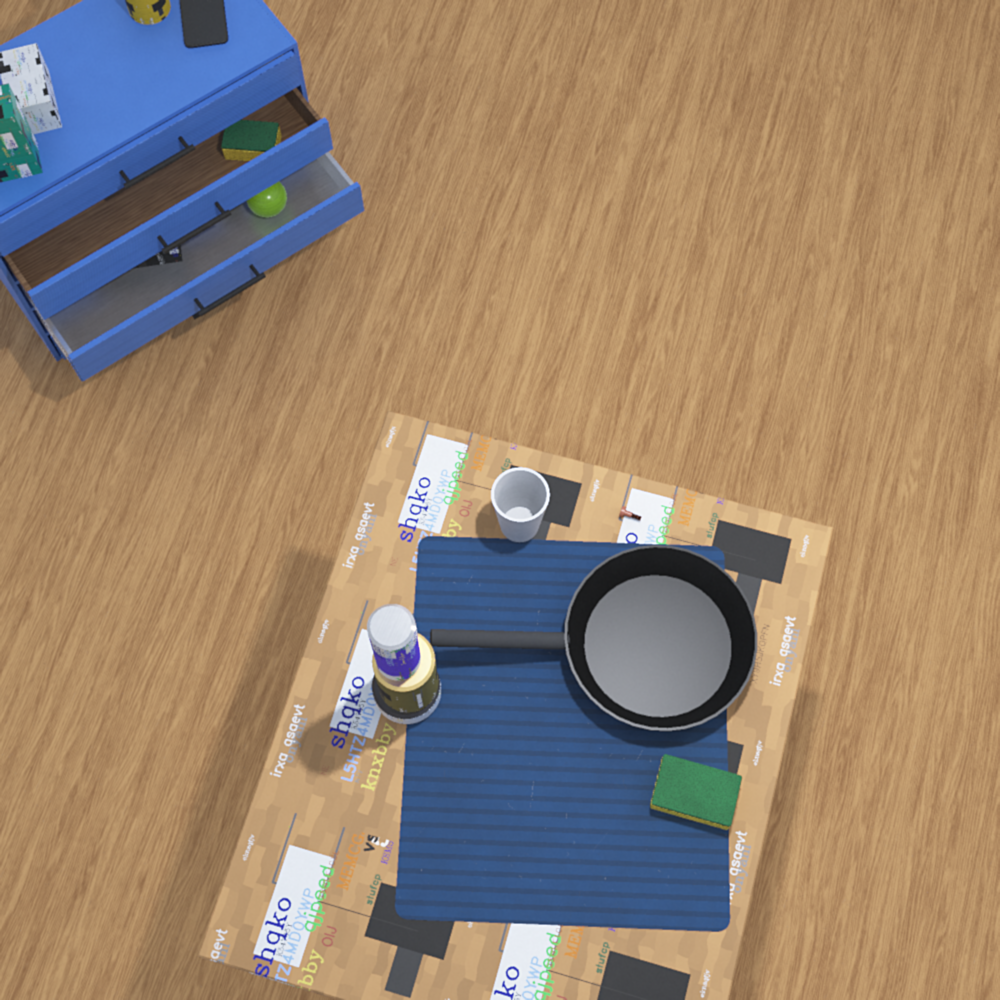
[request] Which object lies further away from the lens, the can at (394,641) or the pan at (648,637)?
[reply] the pan
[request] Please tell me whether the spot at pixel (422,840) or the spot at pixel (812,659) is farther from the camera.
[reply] the spot at pixel (812,659)
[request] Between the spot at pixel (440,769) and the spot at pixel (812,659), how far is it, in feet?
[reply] 4 feet
